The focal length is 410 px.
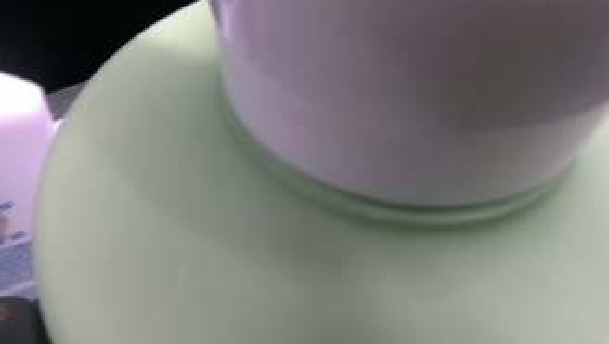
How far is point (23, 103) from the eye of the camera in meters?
0.180

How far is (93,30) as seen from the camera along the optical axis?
1.221 m

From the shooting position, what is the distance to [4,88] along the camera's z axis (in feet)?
0.590

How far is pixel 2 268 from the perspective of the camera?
0.725 feet

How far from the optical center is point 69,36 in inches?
46.44
